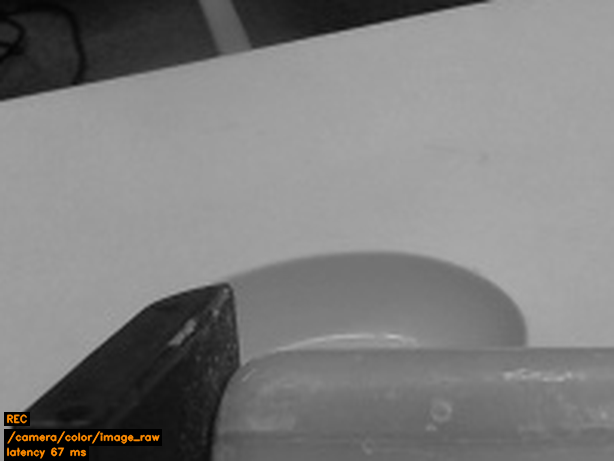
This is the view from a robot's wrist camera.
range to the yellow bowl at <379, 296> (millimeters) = 225
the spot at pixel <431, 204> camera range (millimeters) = 308
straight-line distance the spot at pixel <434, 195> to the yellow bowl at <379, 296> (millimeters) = 101
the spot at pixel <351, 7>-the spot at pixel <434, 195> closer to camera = spot at pixel <434, 195>
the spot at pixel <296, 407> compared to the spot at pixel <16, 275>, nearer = spot at pixel <296, 407>
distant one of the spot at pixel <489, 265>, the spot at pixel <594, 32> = spot at pixel <594, 32>
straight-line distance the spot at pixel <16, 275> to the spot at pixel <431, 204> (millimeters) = 177
